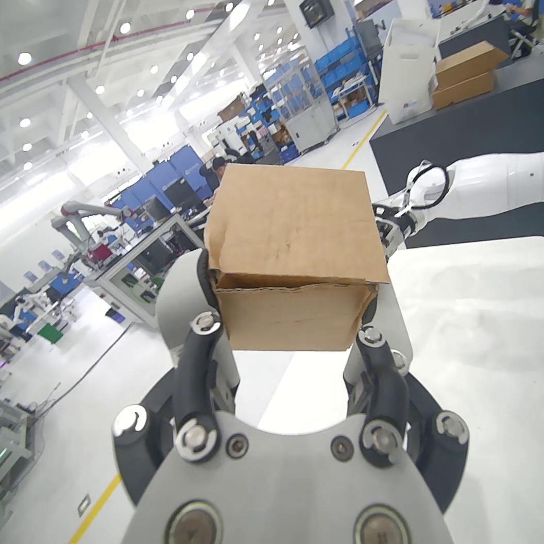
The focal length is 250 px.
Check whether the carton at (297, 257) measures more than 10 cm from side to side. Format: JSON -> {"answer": false}
